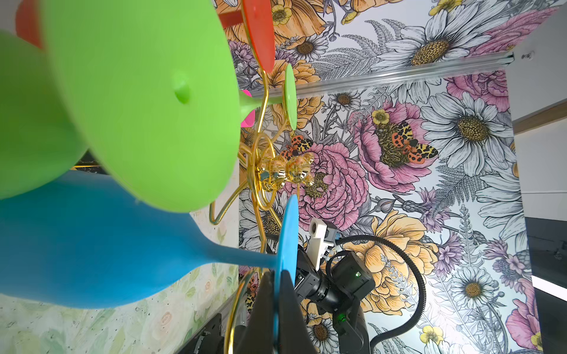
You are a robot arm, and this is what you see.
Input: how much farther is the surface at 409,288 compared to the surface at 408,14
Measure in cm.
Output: 16.7 centimeters
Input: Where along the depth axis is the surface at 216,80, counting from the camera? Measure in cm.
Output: 8.5 centimeters
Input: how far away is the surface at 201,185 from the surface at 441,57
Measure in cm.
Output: 91.5 centimeters
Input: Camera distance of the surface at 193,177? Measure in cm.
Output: 6.9 centimeters
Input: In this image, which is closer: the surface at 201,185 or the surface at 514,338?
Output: The surface at 201,185
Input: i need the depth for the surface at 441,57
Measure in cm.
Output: 67.2 centimeters
